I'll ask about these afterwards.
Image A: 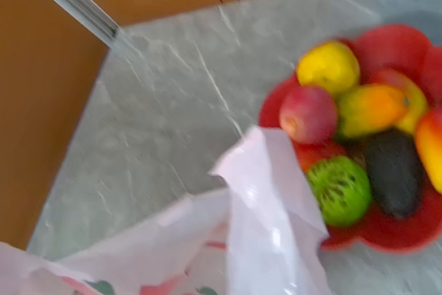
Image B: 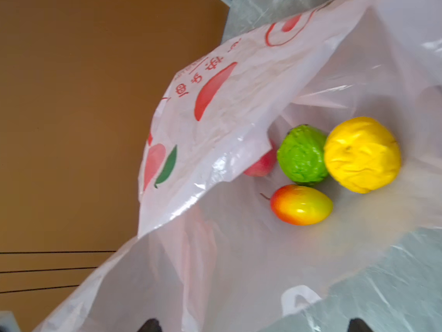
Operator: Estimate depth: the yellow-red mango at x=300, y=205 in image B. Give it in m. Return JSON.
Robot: {"estimate_m": 0.304}
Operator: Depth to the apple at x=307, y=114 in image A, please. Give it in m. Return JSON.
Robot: {"estimate_m": 0.397}
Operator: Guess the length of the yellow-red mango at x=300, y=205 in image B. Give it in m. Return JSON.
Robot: {"estimate_m": 0.076}
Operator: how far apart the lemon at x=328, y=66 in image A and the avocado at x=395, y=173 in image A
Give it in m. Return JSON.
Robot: {"estimate_m": 0.129}
